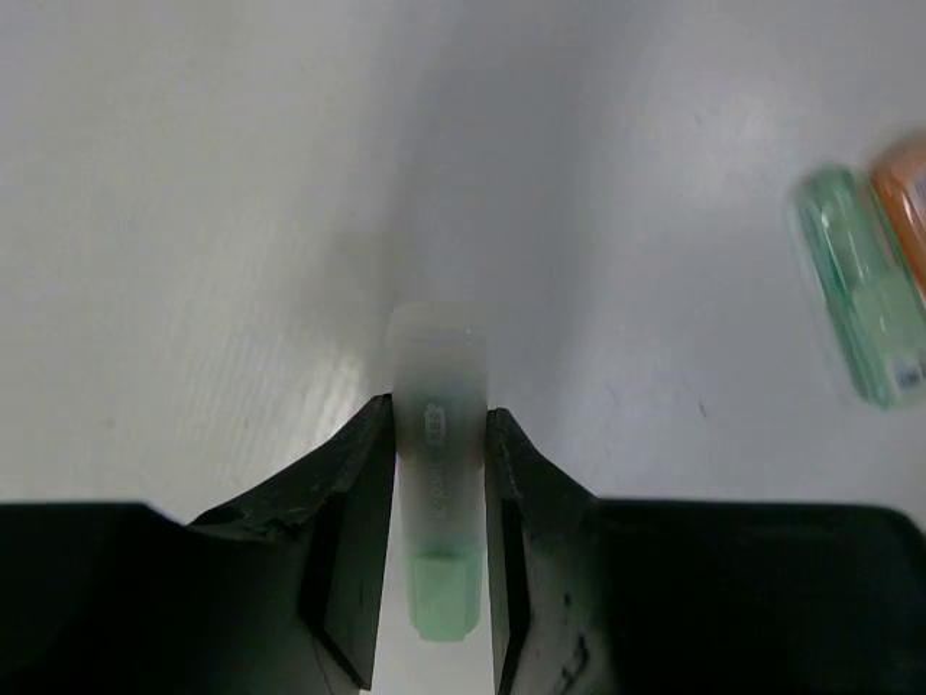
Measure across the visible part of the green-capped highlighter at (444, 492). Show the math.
True span ~ 10.5 cm
Edge pixels: (435, 304), (452, 640)
Span in the image = sqrt((452 - 435)**2 + (640 - 304)**2) = 336 px
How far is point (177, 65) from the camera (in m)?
0.169
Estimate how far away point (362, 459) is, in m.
0.102
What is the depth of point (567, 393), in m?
0.200
